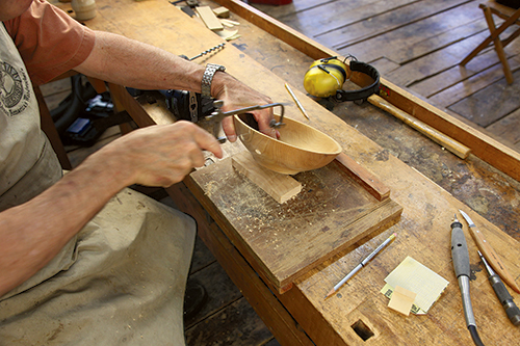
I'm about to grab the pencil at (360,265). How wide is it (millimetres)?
7
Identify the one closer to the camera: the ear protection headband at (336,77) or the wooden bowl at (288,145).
wooden bowl
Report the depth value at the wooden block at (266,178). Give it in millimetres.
865
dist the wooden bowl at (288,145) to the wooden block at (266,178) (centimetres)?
9.9
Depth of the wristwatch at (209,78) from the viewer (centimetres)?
103.7
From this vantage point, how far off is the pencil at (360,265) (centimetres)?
77.2
